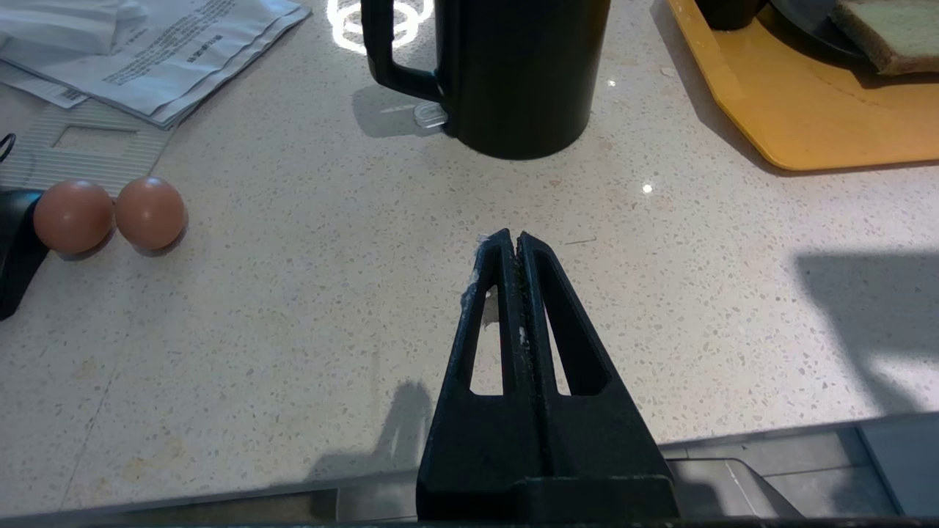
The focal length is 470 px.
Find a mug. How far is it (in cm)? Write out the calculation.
Pixel: (510, 81)
Endpoints: (375, 79), (595, 79)
Size in pixels = 595 - 375 = 220 px
Actual size ≈ 16.8 cm
Distance from the camera = focal length * actual size / size in pixels = 470 * 16.8 / 220 = 35.9 cm
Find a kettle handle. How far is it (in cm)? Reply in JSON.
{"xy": [406, 79], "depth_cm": 36.0}
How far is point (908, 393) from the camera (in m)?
0.300
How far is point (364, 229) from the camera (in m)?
0.372
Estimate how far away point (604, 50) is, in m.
0.474
